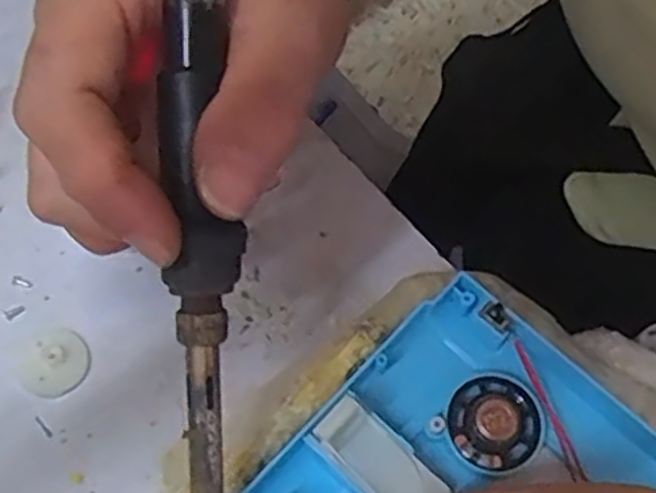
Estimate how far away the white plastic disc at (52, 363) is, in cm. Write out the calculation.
Opposite edges: (77, 333), (33, 394)
Physical span ≈ 2.6 cm
Span in the image = √((77 − 33)² + (394 − 333)²) = 75 px
Focal length ≈ 790 px
Distance from the camera = focal length × physical span / span in the image = 790 × 2.6 / 75 = 27.4 cm
